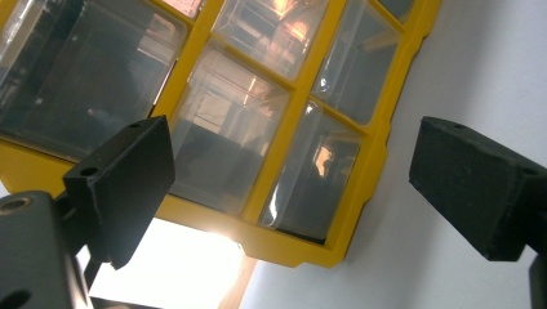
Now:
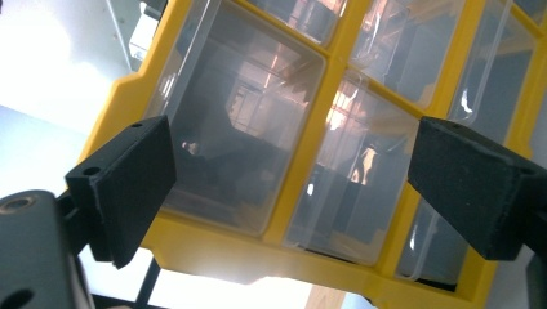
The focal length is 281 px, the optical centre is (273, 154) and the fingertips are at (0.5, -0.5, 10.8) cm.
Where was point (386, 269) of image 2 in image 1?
[248, 217]
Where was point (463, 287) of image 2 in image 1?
[329, 240]
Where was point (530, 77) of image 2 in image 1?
[395, 66]
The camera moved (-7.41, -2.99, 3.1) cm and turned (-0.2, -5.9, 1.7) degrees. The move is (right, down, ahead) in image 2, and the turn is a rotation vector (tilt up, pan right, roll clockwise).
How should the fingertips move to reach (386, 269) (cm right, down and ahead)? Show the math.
Match in image 1: (248, 217)
Lens distortion: small
Corrected for the turn = (248, 217) rotated by (0.2, 5.9, -1.7) degrees = (279, 216)
Disparity in x = 279 - 386 = -107 px
Pixels from centre = 279 - 273 = 6 px
Depth = (focal length * move right - pixels from centre * move ahead) / disparity = (281 * (-7.41) - 6 * 3.1) / (-107) = (-2082.21 - 18.6) / (-107) = -2100.81 / (-107) = 19.6 cm
Right of the camera = (x - centre x) * depth / focal length = (386 - 273) * 19.6 / 281 = 7.9 cm
Down from the camera = (y - centre y) * depth / focal length = (269 - 154) * 19.6 / 281 = 8.0 cm
From the fingertips = (right, down, depth) - fingertips = (7.9, 8.0, 19.6) - (0.5, -0.5, 10.8) = (7.4, 8.5, 8.8) cm
Between the fingers? no
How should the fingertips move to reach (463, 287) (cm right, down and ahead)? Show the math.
Match in image 1: (329, 240)
Lens distortion: small
Corrected for the turn = (329, 240) rotated by (0.2, 5.9, -1.7) degrees = (362, 239)
Disparity in x = 362 - 463 = -101 px
Pixels from centre = 362 - 273 = 89 px
Depth = (focal length * move right - pixels from centre * move ahead) / disparity = (281 * (-7.41) - 89 * 3.1) / (-101) = (-2082.21 - 275.9) / (-101) = -2358.11 / (-101) = 23.3 cm
Right of the camera: about 16.0 cm
Down from the camera: about 11.3 cm
From the fingertips = (right, down, depth) - fingertips = (16.0, 11.3, 23.3) - (0.5, -0.5, 10.8) = (15.5, 11.8, 12.5) cm
Between the fingers? no
